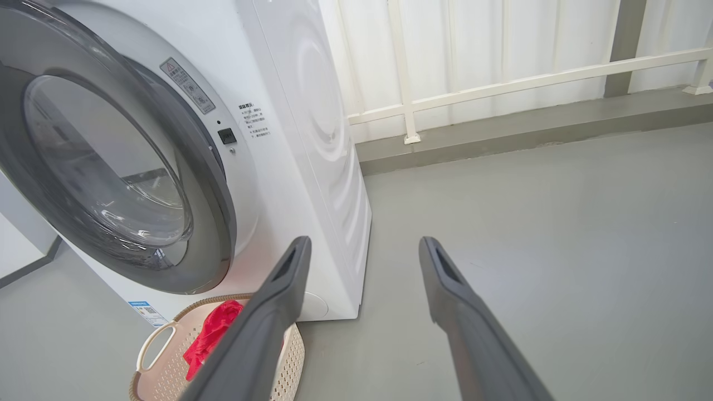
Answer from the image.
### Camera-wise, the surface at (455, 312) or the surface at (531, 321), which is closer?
surface at (455, 312)

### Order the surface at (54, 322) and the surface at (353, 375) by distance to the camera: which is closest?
surface at (353, 375)

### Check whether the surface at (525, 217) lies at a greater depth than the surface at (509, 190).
no

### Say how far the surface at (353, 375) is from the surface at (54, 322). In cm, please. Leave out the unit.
123.0

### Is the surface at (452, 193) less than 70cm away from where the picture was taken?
no

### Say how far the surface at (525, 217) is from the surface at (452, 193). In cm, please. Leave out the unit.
28.4

